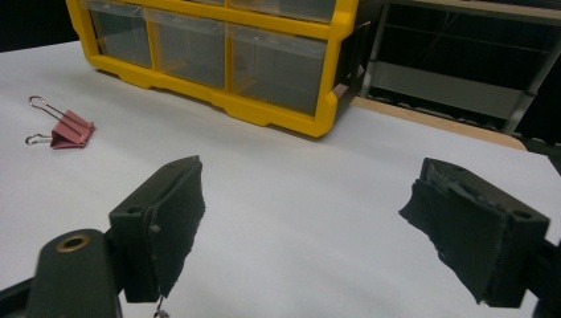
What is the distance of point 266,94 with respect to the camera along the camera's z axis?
0.336 metres

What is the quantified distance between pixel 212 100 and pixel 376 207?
9.19 inches

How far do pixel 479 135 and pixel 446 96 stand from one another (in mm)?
1312

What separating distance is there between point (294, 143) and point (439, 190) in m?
0.239

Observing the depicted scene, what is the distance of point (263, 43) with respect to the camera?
292 mm

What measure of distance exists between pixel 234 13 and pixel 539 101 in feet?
5.831

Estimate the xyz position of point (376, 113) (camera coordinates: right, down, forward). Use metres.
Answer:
(0.136, -0.064, 0.406)

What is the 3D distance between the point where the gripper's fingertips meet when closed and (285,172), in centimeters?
16.1

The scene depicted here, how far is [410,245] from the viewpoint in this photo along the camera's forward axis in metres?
0.211

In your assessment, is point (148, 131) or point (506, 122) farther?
point (506, 122)

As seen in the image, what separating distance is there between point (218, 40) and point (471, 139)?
0.336 meters

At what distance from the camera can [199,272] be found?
7.07 inches

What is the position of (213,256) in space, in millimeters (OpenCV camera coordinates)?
(-44, 65, 190)

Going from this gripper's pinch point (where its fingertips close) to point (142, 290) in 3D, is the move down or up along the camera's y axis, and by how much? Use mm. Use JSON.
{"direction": "down", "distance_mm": 25}

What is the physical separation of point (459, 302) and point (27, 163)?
352 mm

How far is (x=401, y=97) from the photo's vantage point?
1665 mm

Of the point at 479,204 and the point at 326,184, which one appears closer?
the point at 479,204

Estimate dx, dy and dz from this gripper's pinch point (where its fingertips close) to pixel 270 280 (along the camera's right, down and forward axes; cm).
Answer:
(-1.5, 6.9, 6.7)

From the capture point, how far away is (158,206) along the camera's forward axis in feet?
0.224

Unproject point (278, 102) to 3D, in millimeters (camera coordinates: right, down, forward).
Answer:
(-2, -65, 334)

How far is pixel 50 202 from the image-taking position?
217 mm

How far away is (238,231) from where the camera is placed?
0.687 ft

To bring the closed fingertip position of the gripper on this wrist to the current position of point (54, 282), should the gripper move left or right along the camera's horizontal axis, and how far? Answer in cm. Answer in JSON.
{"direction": "left", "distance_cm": 4.9}

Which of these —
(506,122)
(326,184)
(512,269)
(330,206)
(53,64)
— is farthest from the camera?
(506,122)

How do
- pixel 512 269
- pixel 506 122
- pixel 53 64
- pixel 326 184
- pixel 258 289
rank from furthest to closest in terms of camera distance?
1. pixel 506 122
2. pixel 53 64
3. pixel 326 184
4. pixel 258 289
5. pixel 512 269

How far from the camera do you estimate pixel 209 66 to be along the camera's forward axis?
35.4 cm

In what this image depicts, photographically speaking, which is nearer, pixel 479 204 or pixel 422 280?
pixel 479 204
